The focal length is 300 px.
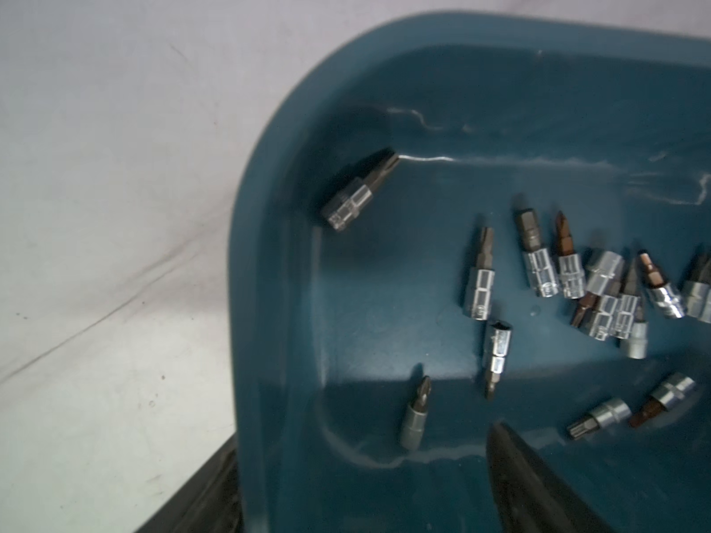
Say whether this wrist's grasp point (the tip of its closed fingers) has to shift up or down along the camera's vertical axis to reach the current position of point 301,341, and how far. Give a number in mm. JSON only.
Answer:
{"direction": "up", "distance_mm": 20}

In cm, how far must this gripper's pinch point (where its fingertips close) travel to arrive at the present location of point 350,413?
4.9

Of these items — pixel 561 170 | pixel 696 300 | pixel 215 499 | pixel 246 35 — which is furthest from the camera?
pixel 696 300

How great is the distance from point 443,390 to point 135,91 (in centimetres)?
16.9

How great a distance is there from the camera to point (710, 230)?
151 mm

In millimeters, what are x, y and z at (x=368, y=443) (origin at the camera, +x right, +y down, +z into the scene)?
(6, 81, 146)

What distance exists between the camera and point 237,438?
0.219ft

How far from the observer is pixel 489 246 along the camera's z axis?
0.134 meters

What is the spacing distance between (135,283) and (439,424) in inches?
5.80

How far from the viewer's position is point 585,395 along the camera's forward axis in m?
0.158

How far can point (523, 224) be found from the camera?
0.133 meters

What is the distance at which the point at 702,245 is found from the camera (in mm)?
152

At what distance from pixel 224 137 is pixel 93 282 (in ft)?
0.236

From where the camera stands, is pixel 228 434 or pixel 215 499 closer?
pixel 215 499

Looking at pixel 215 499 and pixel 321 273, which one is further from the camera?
pixel 321 273

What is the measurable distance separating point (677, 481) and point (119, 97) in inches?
11.33

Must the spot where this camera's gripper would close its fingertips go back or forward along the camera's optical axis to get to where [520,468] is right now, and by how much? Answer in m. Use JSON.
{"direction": "back", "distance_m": 0.023}

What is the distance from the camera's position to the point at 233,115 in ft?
0.359

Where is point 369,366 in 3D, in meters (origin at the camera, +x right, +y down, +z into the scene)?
(0.006, 0.044, 0.139)

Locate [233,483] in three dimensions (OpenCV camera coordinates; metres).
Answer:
(-0.031, 0.051, 0.075)

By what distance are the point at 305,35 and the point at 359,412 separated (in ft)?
0.487

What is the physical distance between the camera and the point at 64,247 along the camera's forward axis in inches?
4.36

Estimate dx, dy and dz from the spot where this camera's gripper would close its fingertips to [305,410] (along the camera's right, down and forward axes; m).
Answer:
(-0.024, 0.010, 0.039)

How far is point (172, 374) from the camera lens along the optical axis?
0.127 m

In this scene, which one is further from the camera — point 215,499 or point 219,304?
point 219,304

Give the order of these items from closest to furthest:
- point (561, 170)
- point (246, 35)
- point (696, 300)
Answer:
point (246, 35), point (561, 170), point (696, 300)

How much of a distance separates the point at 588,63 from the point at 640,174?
106 millimetres
